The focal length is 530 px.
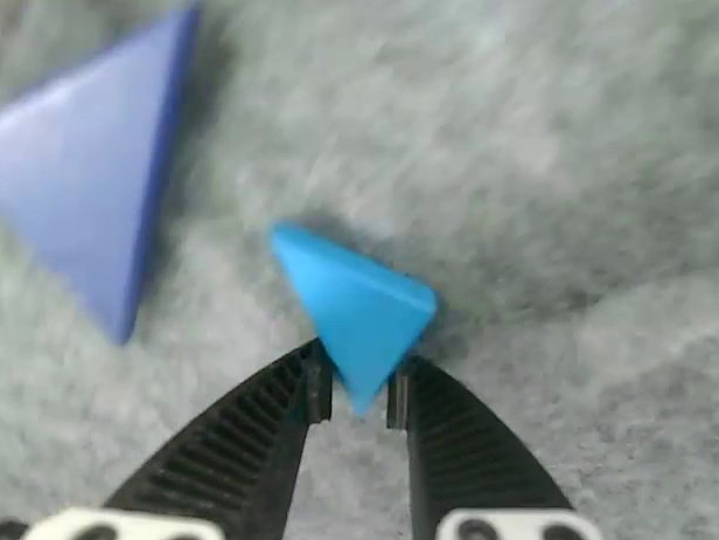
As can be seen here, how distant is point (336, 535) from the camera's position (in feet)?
0.498

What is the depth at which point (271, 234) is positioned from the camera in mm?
106

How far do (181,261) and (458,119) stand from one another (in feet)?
0.205

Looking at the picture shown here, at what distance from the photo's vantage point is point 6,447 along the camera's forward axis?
144 millimetres

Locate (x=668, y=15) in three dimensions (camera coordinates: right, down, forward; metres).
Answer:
(0.048, -0.039, 0.083)

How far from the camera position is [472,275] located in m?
0.108

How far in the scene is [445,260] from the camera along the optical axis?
0.107 meters

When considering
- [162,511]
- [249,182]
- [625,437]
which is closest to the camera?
[162,511]

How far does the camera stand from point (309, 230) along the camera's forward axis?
10.6cm

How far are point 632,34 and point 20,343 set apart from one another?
0.463 ft

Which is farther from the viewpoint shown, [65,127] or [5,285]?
[5,285]

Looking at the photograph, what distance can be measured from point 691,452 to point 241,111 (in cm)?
12.6

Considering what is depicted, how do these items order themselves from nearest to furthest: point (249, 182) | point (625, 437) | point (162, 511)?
point (162, 511)
point (249, 182)
point (625, 437)

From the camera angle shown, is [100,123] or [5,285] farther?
[5,285]

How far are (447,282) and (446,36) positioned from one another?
0.047 meters

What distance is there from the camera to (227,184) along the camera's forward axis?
0.333 feet

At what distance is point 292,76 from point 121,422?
98 millimetres

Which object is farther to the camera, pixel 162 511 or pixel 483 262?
pixel 483 262

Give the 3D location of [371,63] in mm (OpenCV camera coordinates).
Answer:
(2, -35, 90)

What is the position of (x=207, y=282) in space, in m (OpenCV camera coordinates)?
(-0.033, 0.003, 0.113)

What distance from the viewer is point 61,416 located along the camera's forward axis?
136 mm

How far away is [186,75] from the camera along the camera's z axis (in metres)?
0.091
